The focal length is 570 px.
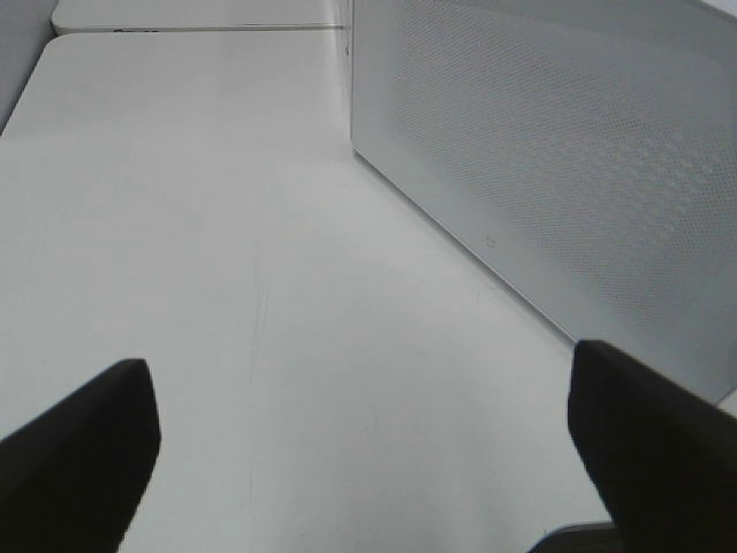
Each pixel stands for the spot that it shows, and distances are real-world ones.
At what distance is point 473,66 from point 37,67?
0.502 metres

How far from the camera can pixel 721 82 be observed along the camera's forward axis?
0.791 ft

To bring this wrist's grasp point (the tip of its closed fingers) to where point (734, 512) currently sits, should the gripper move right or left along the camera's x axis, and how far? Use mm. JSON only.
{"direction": "right", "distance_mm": 47}

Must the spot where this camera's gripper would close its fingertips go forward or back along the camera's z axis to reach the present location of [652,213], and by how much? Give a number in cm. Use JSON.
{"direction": "forward", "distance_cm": 17.8}

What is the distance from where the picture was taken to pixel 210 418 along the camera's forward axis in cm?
36.7

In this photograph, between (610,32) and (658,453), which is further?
(610,32)

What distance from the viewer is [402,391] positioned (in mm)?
382

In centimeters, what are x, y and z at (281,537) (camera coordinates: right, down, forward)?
(-4.8, 16.2, 32.4)

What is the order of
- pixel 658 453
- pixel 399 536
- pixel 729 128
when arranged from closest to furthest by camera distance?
pixel 658 453 → pixel 729 128 → pixel 399 536

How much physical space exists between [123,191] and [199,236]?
9.1cm

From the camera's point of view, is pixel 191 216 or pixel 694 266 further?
pixel 191 216

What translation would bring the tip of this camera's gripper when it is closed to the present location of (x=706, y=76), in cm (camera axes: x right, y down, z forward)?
(14.5, -10.6, 12.4)

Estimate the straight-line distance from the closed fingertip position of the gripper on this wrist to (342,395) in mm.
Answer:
267

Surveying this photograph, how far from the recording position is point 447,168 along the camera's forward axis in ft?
1.395

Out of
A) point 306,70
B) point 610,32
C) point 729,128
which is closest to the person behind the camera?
point 729,128

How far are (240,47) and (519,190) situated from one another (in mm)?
414

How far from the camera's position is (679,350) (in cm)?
32.5

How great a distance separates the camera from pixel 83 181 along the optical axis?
1.659 feet

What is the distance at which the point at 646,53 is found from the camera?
262mm

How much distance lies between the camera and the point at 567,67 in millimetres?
299

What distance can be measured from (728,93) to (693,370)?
160 mm

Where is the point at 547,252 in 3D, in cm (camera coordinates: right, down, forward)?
(12.1, 0.1, 37.9)

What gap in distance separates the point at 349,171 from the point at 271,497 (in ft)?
0.944

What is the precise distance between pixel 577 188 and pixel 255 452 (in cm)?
25.1

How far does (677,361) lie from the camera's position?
330 millimetres

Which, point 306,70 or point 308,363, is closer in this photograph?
point 308,363

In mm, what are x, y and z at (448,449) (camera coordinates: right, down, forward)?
(52, 124, 358)
